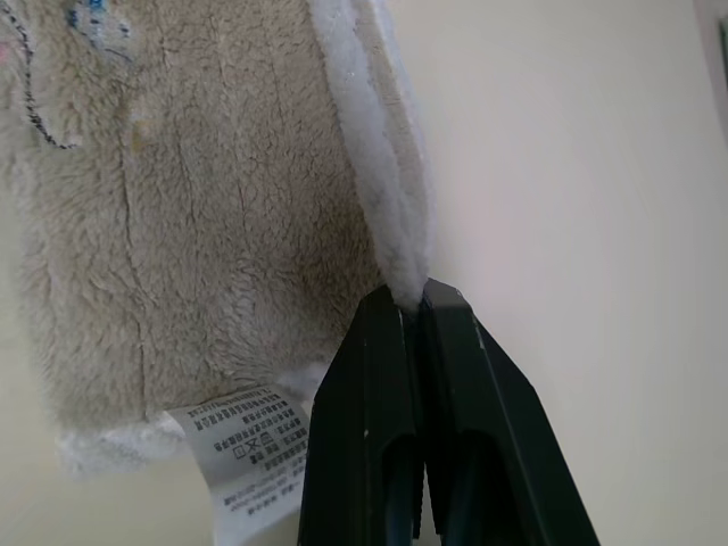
distance from camera to the surface at (513, 383)?
A. 1.9 cm
B. 3.5 cm
C. 6.5 cm
D. 1.0 cm
Answer: C
Find the depth of the care label at (246, 443).
A. 18.4 cm
B. 3.9 cm
C. 1.8 cm
D. 8.5 cm
Answer: D
What depth does the camera see the surface at (127, 41) at?
A. 15.4 cm
B. 8.4 cm
Answer: B
